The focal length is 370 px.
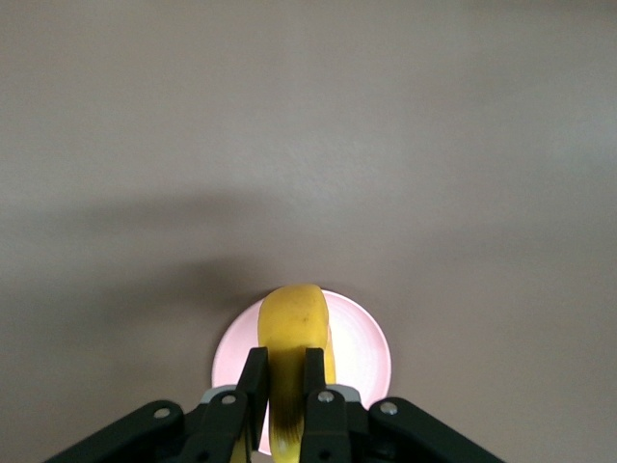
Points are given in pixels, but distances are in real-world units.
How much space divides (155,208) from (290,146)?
0.155 m

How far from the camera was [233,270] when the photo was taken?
403mm

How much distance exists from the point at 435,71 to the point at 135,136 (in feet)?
1.084

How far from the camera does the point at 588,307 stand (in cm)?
47.7

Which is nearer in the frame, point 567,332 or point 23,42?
point 23,42

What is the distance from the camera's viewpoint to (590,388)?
491mm

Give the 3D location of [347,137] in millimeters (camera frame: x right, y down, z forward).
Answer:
(40, -105, 408)

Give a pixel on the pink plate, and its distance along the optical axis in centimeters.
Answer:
[362,347], 42.4 centimeters

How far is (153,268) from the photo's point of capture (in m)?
0.390

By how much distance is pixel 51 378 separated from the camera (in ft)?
1.263

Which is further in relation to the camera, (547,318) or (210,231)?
(547,318)

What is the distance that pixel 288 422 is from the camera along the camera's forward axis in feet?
0.454

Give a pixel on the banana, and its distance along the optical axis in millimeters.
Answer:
(294, 333), 156 millimeters

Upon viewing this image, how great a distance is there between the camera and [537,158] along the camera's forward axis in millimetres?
446

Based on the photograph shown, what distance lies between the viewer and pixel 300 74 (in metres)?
0.394

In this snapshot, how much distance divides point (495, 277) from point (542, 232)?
3.21 inches

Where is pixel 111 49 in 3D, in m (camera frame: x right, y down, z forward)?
(-0.196, -0.180, 0.363)

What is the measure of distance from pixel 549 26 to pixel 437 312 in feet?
1.181

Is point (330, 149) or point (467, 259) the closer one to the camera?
point (330, 149)
